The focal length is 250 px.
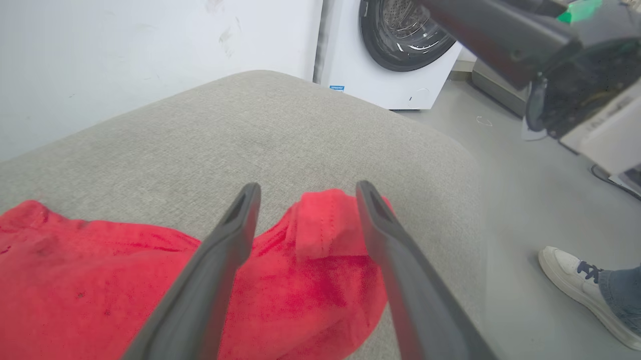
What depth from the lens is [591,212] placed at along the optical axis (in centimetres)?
99.6

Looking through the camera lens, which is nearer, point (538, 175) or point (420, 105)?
point (538, 175)

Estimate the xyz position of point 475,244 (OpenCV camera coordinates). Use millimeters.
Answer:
(175, 81, 271)

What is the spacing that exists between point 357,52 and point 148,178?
1.128 metres

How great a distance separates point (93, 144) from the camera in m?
0.282

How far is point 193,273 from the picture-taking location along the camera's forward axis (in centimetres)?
6.4

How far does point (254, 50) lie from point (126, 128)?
0.559 meters

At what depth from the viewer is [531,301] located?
2.245ft

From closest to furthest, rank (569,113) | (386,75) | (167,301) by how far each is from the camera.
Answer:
1. (167,301)
2. (569,113)
3. (386,75)

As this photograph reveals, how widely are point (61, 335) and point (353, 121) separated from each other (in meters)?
0.386

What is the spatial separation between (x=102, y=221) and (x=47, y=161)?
14.1 centimetres

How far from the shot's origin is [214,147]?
0.295 meters

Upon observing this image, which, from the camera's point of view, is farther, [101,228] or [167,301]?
[101,228]

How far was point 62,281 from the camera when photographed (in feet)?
0.449

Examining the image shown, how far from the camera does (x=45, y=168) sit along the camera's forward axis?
0.797 ft

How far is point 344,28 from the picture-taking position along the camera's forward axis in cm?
104.3

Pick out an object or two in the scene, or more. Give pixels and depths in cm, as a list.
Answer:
- garment (320, 235): 13.1 cm
- washing machine (401, 49): 114.6 cm

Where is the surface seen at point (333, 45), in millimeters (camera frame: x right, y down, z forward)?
(61, -558, 1072)
